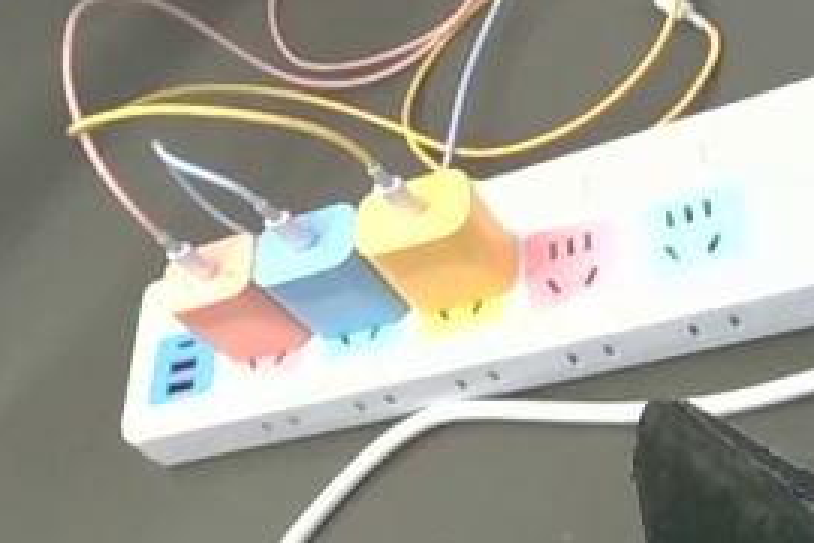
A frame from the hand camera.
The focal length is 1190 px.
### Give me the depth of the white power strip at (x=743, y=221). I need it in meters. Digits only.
0.376

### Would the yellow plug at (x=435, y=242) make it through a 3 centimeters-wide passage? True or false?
false

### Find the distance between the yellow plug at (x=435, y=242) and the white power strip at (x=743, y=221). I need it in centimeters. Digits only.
9.8

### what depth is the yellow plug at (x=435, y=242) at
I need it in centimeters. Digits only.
39.1

